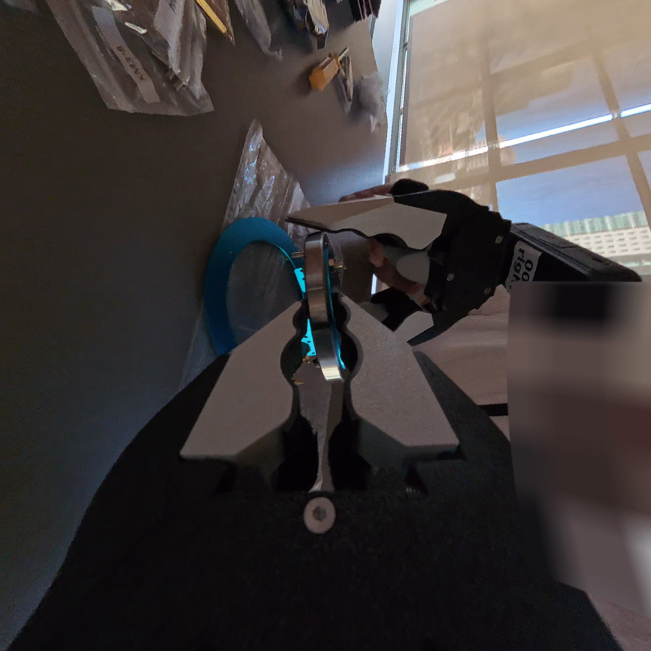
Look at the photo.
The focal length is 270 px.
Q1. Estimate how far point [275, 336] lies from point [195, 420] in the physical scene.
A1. Roughly 1.6 inches in a straight line.

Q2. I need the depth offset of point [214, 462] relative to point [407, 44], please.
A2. Estimated -115.8 inches.

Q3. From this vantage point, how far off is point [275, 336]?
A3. 4.0 inches, roughly.

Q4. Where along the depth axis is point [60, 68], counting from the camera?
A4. 3.7 inches, roughly.

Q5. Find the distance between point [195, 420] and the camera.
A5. Maybe 2.8 inches.

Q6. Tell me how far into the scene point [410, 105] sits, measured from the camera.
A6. Looks like 102.9 inches.

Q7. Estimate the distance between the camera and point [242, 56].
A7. The camera is 7.0 inches from point [242, 56].

